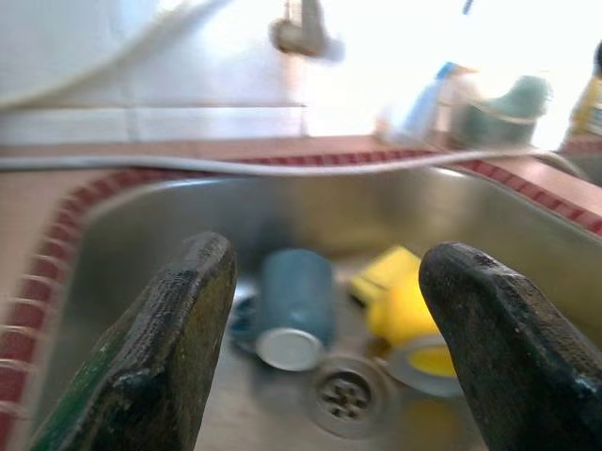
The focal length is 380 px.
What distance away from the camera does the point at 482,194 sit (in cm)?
40.2

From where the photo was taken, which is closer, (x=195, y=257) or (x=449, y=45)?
(x=195, y=257)

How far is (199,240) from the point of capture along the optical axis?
93mm

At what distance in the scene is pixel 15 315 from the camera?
17.2 cm

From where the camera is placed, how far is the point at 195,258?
0.265ft

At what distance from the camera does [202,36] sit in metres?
0.358

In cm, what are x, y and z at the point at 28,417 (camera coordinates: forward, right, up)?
(14.1, -10.3, -7.3)

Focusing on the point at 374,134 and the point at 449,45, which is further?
the point at 374,134

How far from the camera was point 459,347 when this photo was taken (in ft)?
0.273

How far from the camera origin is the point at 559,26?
1.388ft

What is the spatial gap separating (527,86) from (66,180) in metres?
0.446

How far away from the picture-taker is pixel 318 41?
349mm

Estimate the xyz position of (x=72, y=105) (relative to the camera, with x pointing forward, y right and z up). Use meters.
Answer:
(0.346, -0.213, 0.109)

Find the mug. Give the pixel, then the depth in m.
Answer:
(296, 300), 0.326 m

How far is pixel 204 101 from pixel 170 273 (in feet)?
1.151

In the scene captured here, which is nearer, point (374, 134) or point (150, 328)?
point (150, 328)

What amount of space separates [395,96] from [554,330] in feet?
1.252

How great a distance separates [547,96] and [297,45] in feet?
0.983
